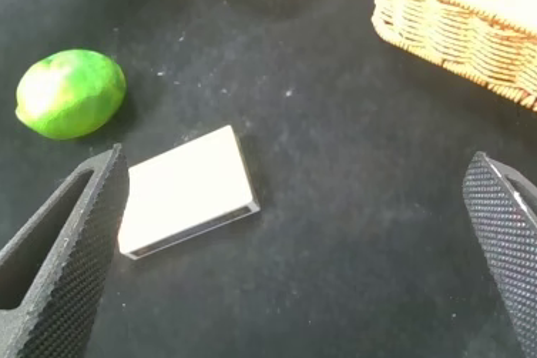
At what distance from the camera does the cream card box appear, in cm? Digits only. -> 31.2
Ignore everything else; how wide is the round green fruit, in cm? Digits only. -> 8.0
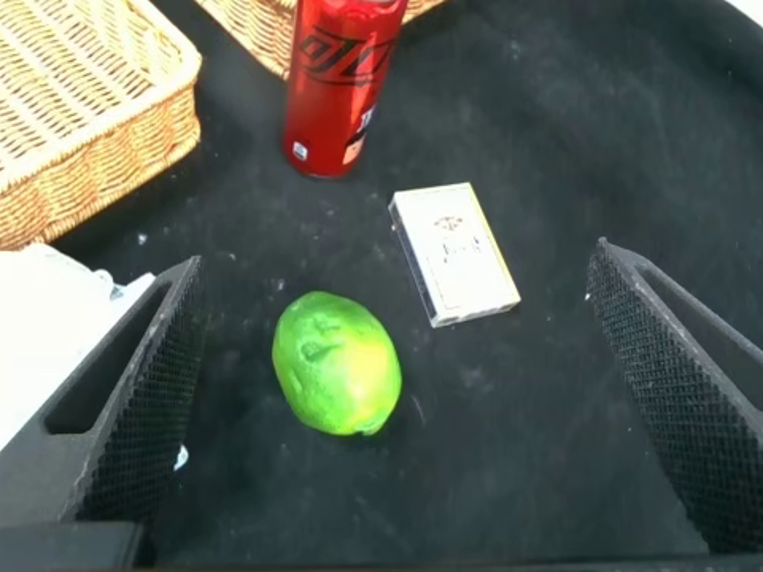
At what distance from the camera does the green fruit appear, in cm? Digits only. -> 25.5
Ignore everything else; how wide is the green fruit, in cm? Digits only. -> 6.5
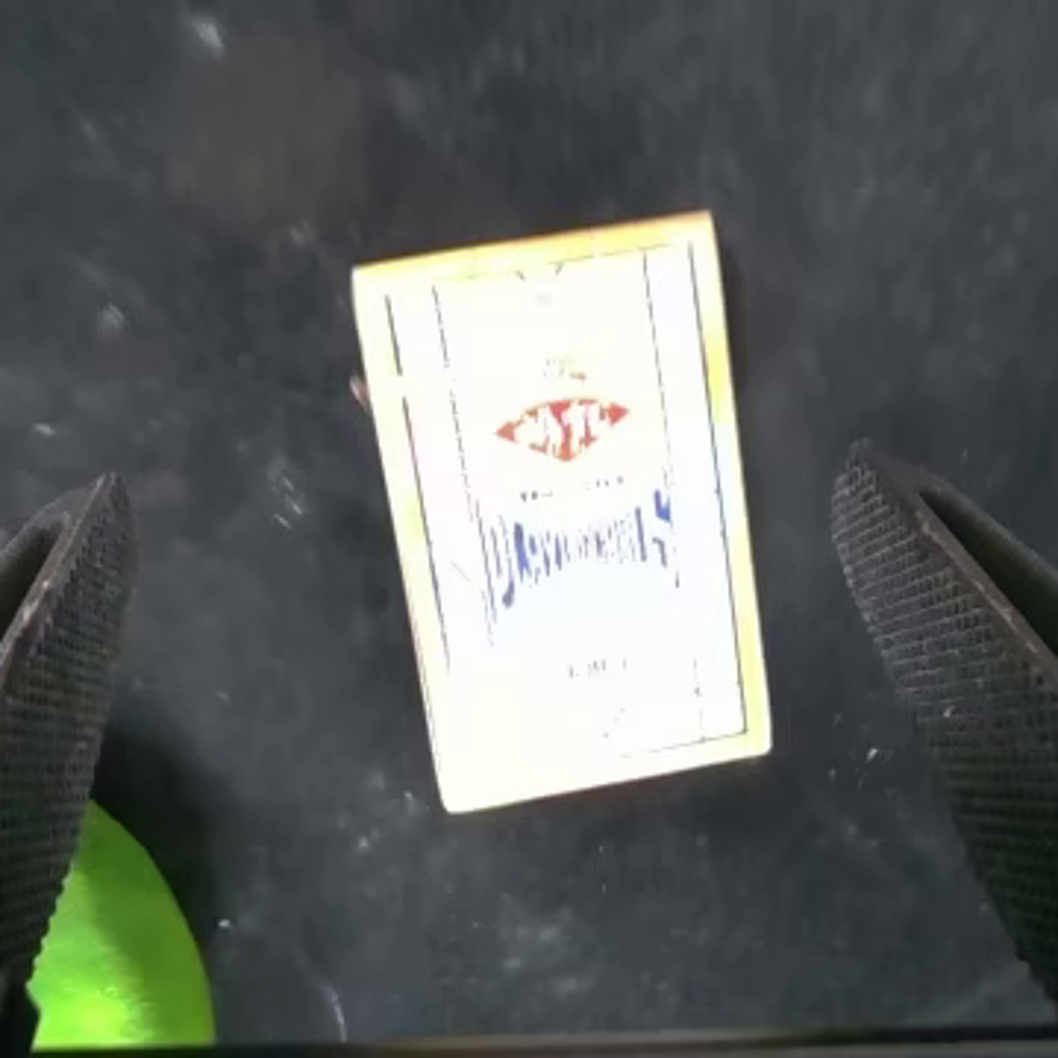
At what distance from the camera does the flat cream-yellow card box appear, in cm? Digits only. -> 16.7
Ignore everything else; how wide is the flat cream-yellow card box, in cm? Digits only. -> 6.2
